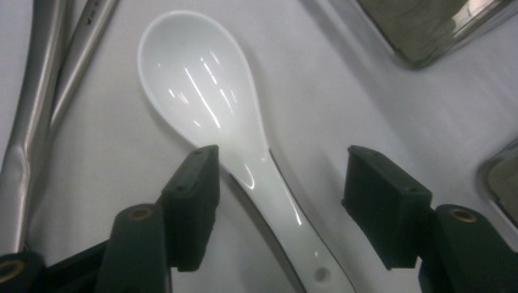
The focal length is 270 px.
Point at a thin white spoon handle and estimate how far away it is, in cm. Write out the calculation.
Position in the image: (320, 272)
Edge pixels: (279, 239), (308, 221)
Apparent size = √((308 − 279)² + (239 − 221)²) = 34 px
Real size ≈ 1.3 cm
Depth = focal length × real size / apparent size = 270 × 1.3 / 34 = 10.3 cm
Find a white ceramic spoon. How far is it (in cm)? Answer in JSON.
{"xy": [194, 75], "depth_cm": 11.3}
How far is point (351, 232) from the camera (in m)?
0.112
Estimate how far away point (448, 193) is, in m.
0.117
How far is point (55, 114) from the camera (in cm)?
11.4
